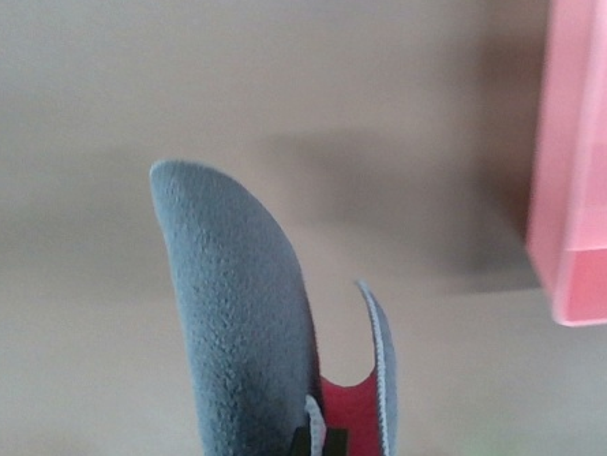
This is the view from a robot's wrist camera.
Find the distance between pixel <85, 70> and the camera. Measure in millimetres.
430 millimetres.

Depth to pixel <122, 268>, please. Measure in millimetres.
508 millimetres.

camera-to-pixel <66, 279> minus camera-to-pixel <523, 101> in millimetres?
91 millimetres.

